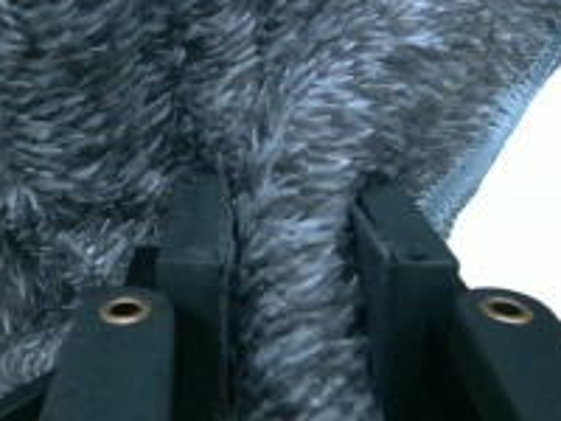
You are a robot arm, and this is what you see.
From the lens, the bunched grey cloth at (197, 18) is about 91 millimetres away.
Out of point (551, 296) and point (248, 276), the one further from the camera is point (551, 296).
The distance from the camera to point (548, 231) is 248 millimetres.
Point (228, 304) sits 83 millimetres from the camera.
Measured from the camera, point (211, 18) is 92 millimetres away.
From the lens, point (556, 346) is about 68 millimetres away.
